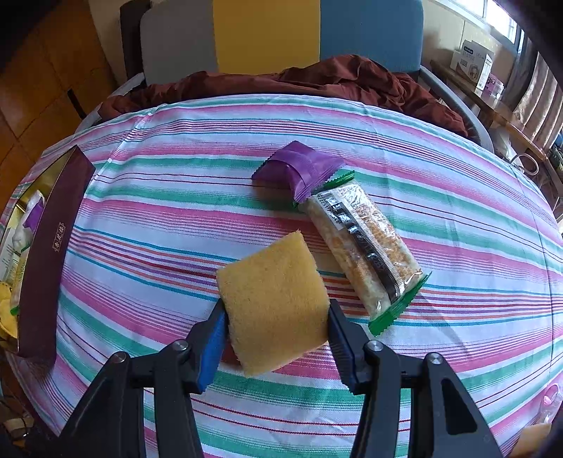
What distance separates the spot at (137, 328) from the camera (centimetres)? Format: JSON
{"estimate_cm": 12.8}
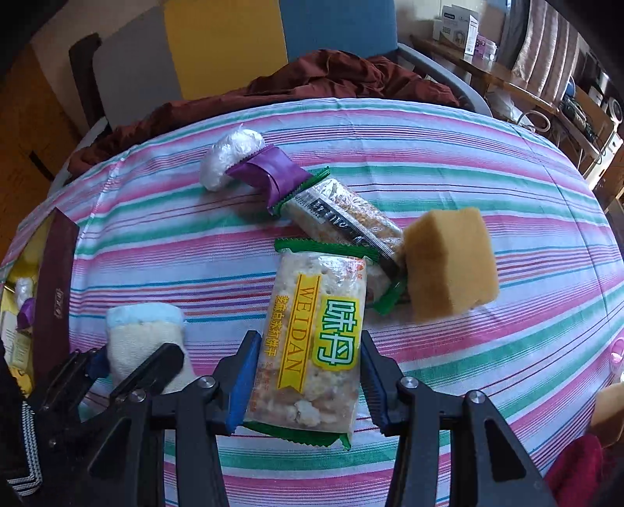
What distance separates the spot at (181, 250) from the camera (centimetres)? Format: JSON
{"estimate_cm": 18.3}
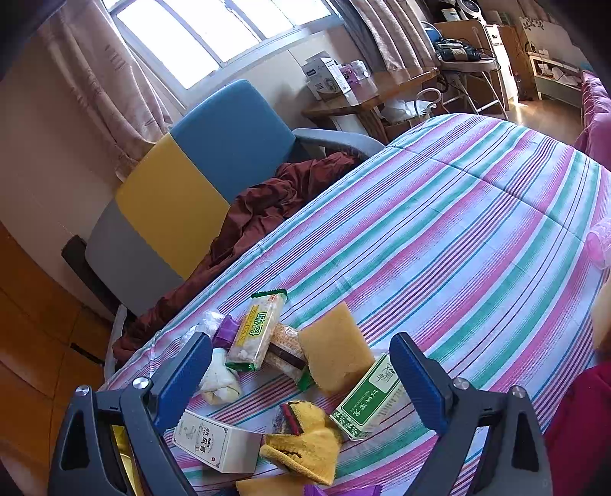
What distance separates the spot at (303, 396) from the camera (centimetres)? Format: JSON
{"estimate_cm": 21.7}
